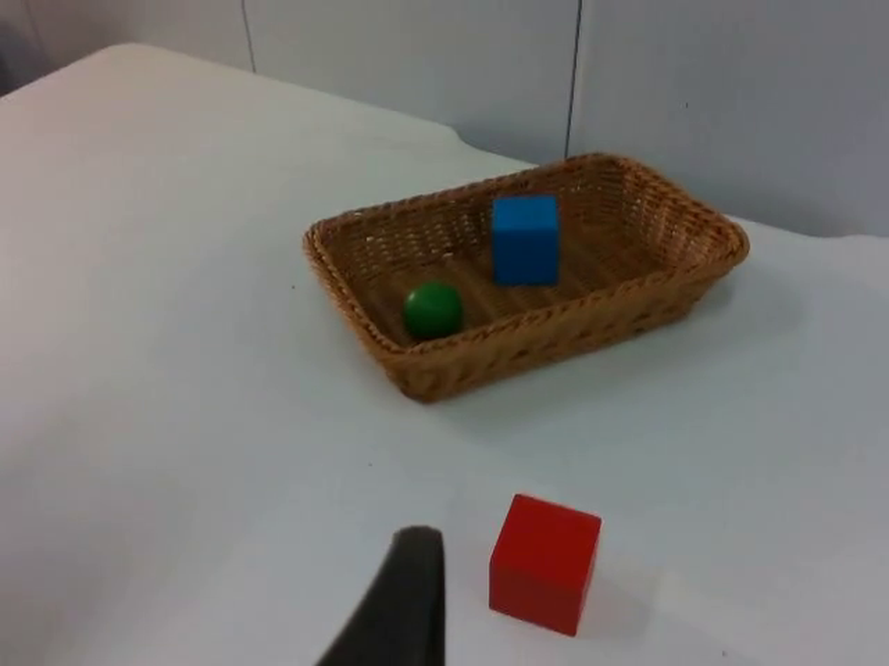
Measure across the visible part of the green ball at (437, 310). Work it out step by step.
Actual span ≈ 4.1 cm
Edges: (403, 310), (461, 310)
Span in the image = 461 - 403 = 58 px
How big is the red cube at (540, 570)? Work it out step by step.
Actual span ≈ 6.4 cm
Edges: (526, 621), (559, 506)
Span in the image = √((559 - 526)² + (621 - 506)²) = 120 px
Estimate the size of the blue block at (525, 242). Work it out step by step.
Actual span ≈ 6.8 cm
Edges: (525, 197), (525, 285)
Span in the image = 285 - 197 = 88 px
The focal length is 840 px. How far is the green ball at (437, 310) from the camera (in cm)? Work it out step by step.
Depth = focal length × actual span / span in the image = 840 × 4.1 / 58 = 59.4 cm
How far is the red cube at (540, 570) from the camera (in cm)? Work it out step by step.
Depth = focal length × actual span / span in the image = 840 × 6.4 / 120 = 44.8 cm
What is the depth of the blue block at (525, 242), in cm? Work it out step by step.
Depth = focal length × actual span / span in the image = 840 × 6.8 / 88 = 64.9 cm
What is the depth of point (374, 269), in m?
0.678
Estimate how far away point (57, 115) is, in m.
0.941
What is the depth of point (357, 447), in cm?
56.2
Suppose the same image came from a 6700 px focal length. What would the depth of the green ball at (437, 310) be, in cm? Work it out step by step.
Depth = focal length × actual span / span in the image = 6700 × 4.1 / 58 = 473.6 cm
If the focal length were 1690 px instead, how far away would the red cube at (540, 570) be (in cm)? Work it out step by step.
Depth = focal length × actual span / span in the image = 1690 × 6.4 / 120 = 90.1 cm
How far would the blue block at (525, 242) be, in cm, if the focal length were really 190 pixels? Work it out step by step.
Depth = focal length × actual span / span in the image = 190 × 6.8 / 88 = 14.7 cm
